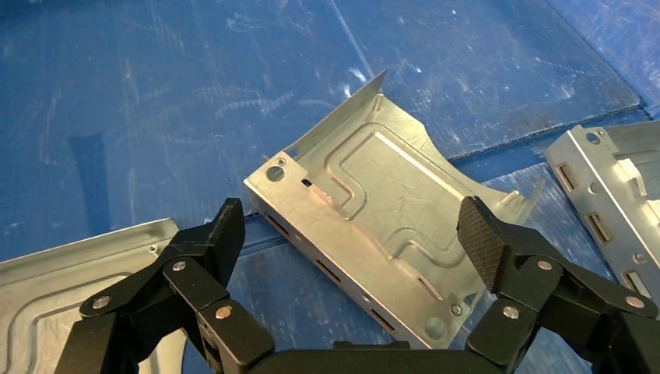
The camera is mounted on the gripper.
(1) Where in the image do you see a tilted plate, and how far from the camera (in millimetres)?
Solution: (374, 202), 183 millimeters
